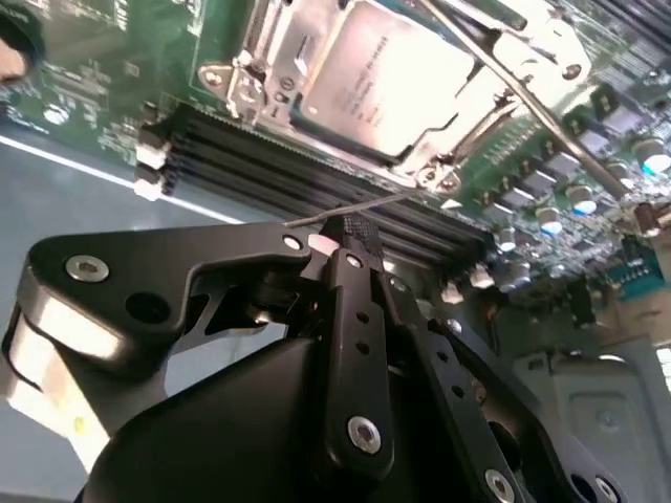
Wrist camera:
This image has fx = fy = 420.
In camera coordinates, the spot at pixel x=207, y=230 has a depth of 97 millimetres.
The estimated depth of the spot at pixel x=647, y=28 from the camera is 107 millimetres.
Measured in 3D, the distance from the spot at pixel x=207, y=230 to the spot at pixel x=170, y=161 is 67 millimetres.
The spot at pixel x=123, y=258 appears at a camera distance of 76 millimetres.
The photo places the spot at pixel x=170, y=161 at a depth of 150 millimetres.
